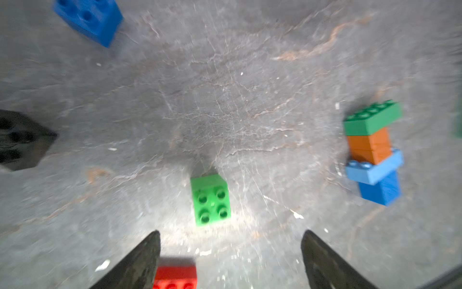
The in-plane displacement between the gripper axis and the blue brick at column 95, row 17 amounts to 10.5 centimetres to the left and 11.5 centimetres up.
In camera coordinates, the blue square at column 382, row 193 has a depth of 21.4 centimetres.
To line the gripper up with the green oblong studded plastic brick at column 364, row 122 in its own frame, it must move 2.1 centimetres up.
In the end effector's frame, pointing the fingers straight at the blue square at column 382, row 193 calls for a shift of 20.4 centimetres to the right and 6.1 centimetres down.
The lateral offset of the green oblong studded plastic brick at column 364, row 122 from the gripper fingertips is 17.0 centimetres to the right.
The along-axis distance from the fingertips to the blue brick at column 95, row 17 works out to 9.3 centimetres.
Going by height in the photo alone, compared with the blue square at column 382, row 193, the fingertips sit lower.
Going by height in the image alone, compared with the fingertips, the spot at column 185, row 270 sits lower.
